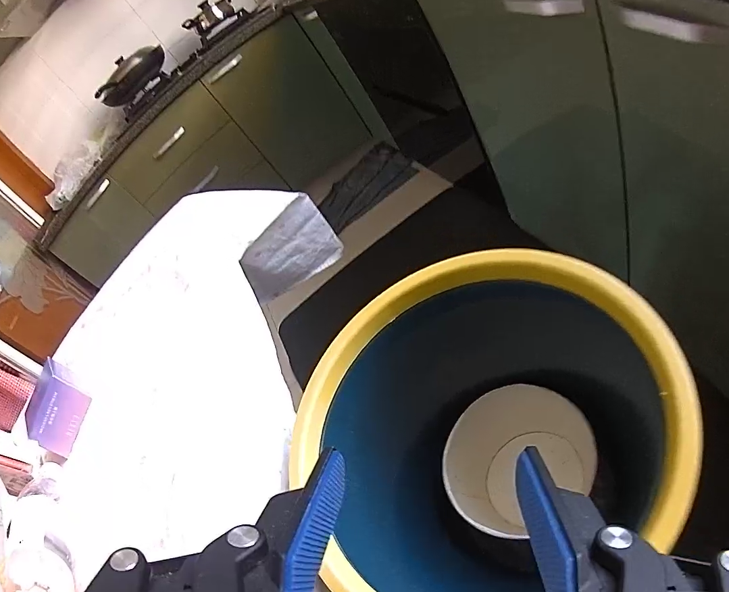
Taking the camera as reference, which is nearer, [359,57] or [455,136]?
[455,136]

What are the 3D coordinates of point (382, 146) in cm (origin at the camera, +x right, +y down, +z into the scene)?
(6.2, -64.9, 172.8)

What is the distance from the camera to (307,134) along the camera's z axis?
1594 mm

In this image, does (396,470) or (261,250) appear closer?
(396,470)

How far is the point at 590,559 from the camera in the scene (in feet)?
0.198

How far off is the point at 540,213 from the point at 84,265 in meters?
1.672

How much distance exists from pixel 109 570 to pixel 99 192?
167.8 cm

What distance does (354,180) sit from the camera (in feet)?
5.553

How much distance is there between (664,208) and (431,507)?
51.1 centimetres

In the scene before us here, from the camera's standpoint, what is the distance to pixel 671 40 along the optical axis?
0.276 metres

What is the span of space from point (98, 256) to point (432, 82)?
4.635ft

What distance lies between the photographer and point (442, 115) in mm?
961

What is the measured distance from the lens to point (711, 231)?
40.1 cm

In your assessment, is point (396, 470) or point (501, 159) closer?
point (396, 470)

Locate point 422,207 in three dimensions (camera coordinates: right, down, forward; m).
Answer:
(0.189, -0.302, 1.375)

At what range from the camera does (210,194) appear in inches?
17.78

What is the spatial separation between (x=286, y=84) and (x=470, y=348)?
146.4 cm

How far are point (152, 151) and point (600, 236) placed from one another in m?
1.485

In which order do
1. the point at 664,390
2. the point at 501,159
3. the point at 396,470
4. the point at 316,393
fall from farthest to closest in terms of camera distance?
the point at 501,159, the point at 396,470, the point at 316,393, the point at 664,390

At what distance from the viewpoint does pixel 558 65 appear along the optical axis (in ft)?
1.552

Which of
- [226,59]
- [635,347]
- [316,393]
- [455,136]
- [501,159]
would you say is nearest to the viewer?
[635,347]

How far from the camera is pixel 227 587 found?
0.059 meters

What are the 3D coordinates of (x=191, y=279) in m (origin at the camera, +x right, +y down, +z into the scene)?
(-0.162, -0.019, 0.365)
